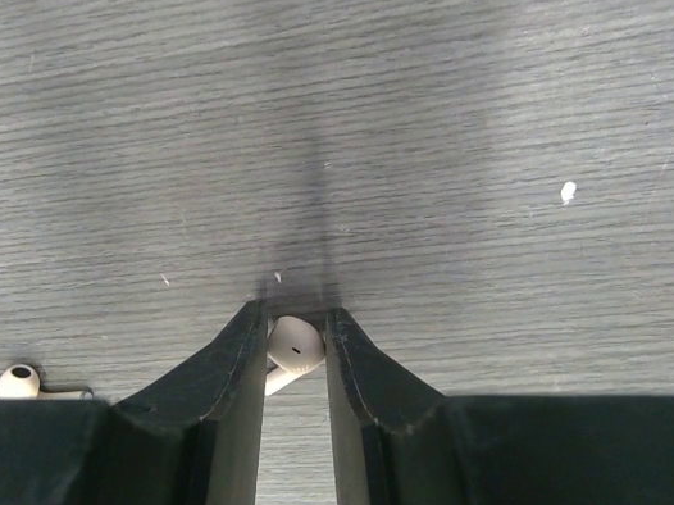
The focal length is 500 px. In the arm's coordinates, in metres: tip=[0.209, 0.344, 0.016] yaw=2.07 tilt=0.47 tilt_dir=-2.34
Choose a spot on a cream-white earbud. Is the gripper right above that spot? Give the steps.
Cream-white earbud: at (297, 345)
Going straight down, the gripper lands at: (295, 321)
Error right in the image ≈ 0.001 m
Error up in the image ≈ -0.006 m
Image right, in the arm's axes = (cos(yaw), sin(yaw)) = (cos(2.07), sin(2.07)) = (-0.479, 0.878)
Image up, in the arm's axes = (-sin(yaw), cos(yaw)) = (-0.878, -0.479)
Move = error right * image right + error up * image up = 0.001 * (-0.479, 0.878) + (-0.006) * (-0.878, -0.479) = (0.005, 0.004) m
Target = tip + move = (0.209, 0.344) + (0.005, 0.004) = (0.214, 0.348) m
Length of the move = sqrt(0.005^2 + 0.004^2) = 0.006 m
Lined up (within 0.02 m)? 0.006 < 0.02, so yes
